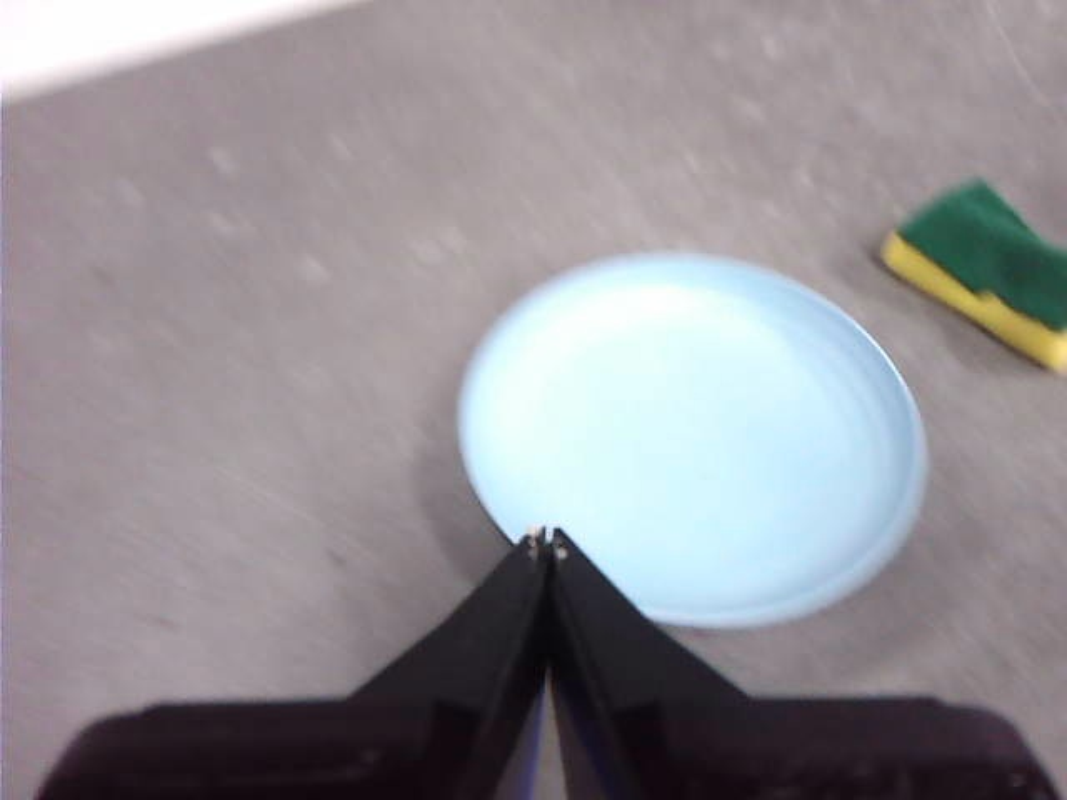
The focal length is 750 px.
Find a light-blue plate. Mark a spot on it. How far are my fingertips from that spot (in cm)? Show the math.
Where the fingertips would meet: pixel (545, 554), depth ≈ 13.3 cm
Light-blue plate: pixel (684, 409), depth ≈ 37.6 cm
Forward = object depth − fingertip depth = 37.6 − 13.3 = 24.3 cm
Right of the fingertips ≈ 6.9 cm
Down from the fingertips ≈ -2.3 cm
Distance = √(forward² + right² + down²) = √(24.3² + 6.9² + (-2.3)²) = 25.4 cm
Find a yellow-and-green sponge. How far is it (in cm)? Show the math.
Location: (969, 250)
Edge pixels: (969, 315), (1026, 223)
Size in the image = √((1026 − 969)² + (315 − 223)²) = 108 px
Real size ≈ 5.8 cm
Depth = focal length × real size ÷ size in the image = 750 × 5.8 ÷ 108 = 40.3 cm
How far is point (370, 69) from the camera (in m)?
0.62
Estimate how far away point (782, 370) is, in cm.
38.5
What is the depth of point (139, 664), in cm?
31.1
